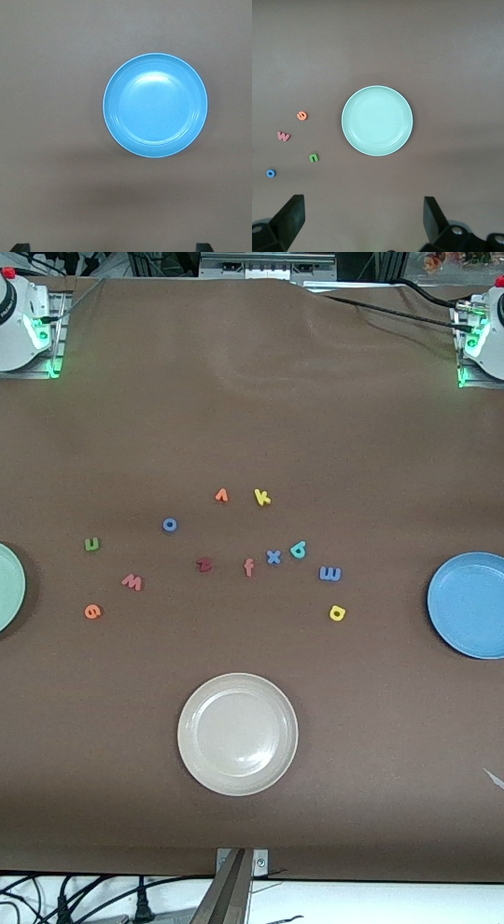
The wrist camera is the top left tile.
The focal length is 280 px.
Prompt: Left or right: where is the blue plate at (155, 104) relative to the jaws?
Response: right

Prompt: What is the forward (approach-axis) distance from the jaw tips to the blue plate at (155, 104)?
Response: 387 millimeters

